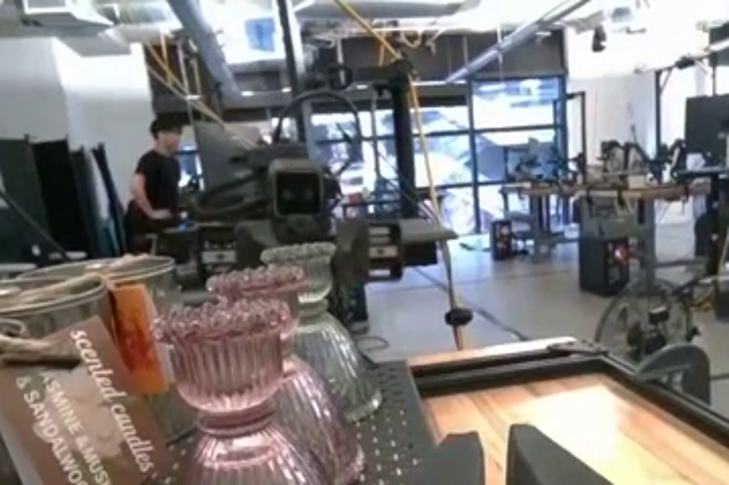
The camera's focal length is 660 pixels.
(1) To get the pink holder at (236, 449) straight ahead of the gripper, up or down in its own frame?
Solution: down
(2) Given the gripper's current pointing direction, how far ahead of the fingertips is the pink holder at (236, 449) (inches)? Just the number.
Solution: 3.0
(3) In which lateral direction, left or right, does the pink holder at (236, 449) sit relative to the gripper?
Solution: left
